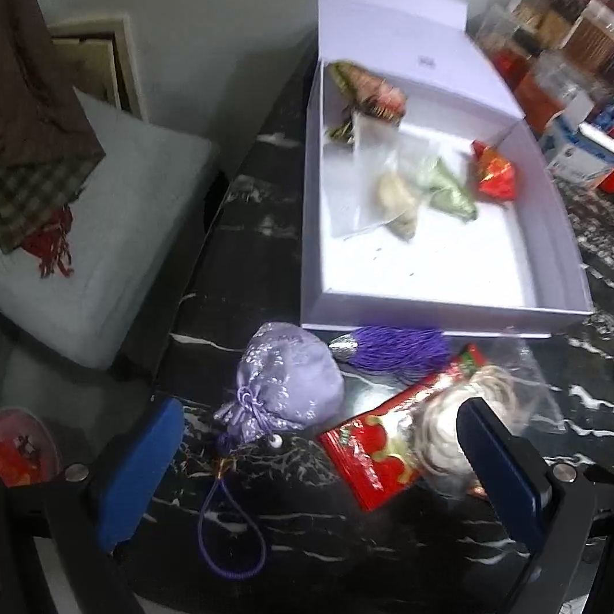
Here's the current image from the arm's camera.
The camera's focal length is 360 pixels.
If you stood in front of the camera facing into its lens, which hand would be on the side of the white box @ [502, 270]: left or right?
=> left
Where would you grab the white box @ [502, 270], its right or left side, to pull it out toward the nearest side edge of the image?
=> right
